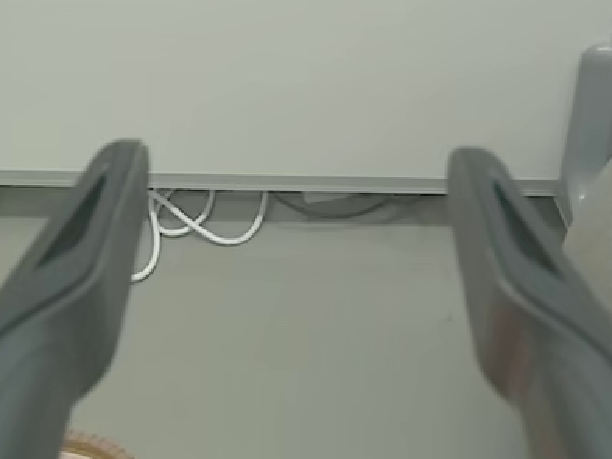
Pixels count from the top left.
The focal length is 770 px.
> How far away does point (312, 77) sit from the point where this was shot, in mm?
About 744 millimeters.
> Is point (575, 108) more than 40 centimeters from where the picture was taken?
yep
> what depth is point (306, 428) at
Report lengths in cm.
Point (306, 428) sits about 68.2 centimeters away.
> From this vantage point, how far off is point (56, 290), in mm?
Somewhere near 82 millimeters.
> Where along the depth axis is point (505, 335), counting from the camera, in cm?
I'd say 8.4 centimeters.
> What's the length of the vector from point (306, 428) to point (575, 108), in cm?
The distance is about 40.1 centimeters.
